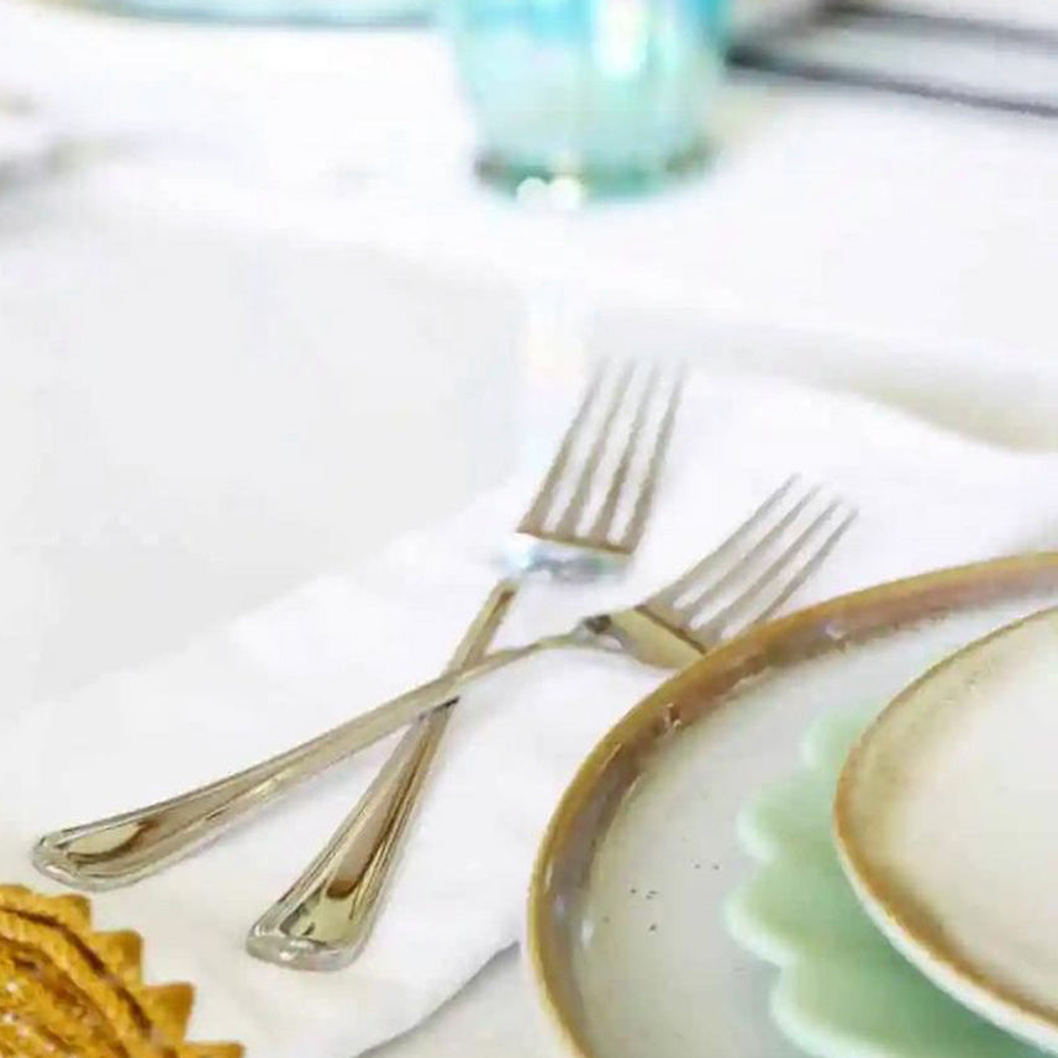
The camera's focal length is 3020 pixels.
Measure the silver fork located at (626, 632) to the fork handle located at (245, 789), straight line. Use a full sentence.
The silver fork located at (626, 632) and the fork handle located at (245, 789) are 95 mm apart.
depth from camera for the fork tine located at (652, 467)
Use a full sentence.
The photo places the fork tine located at (652, 467) at a depth of 668 mm.
How much larger is the depth of point (619, 289) than that of point (85, 780)? Tell me briefly.
Relative to point (85, 780), point (619, 289) is further back by 266 mm.
